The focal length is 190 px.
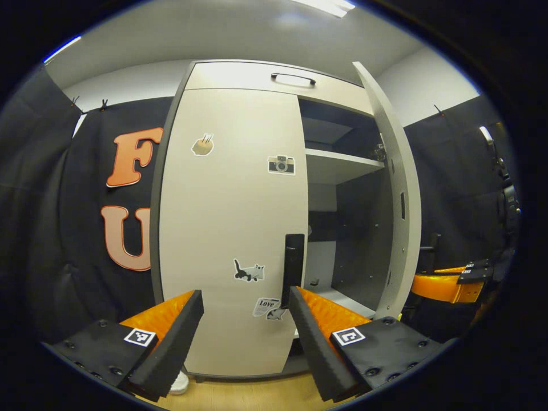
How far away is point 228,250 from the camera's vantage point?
276mm

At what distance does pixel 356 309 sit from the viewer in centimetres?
40.8

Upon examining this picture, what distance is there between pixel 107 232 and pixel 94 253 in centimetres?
15.6

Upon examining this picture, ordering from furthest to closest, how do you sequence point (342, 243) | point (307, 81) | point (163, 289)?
point (342, 243) > point (307, 81) > point (163, 289)

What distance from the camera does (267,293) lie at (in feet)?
0.927

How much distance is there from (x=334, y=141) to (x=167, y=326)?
738 millimetres

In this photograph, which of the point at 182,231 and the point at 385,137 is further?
the point at 385,137

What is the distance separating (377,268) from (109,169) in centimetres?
108.8

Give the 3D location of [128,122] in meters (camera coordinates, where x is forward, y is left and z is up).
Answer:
(0.609, 0.709, 0.493)

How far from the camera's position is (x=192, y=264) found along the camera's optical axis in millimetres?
261

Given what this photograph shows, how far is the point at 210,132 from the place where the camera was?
0.959ft

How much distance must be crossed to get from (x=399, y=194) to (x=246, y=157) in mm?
363

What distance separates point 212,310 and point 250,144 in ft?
1.133

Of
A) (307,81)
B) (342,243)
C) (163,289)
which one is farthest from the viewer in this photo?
(342,243)

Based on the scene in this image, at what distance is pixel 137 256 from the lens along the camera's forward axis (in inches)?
22.72

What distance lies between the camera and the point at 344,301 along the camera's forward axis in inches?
19.10

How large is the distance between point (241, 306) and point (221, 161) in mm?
289

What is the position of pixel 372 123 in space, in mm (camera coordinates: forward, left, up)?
(431, -301, 270)

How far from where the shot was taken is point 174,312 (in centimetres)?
9.1

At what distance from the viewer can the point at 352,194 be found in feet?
1.850

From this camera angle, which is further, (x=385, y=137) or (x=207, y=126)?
(x=385, y=137)

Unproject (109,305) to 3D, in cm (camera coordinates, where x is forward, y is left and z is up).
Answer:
(48.3, 78.1, -57.7)

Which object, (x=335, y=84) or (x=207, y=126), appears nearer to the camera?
(x=207, y=126)
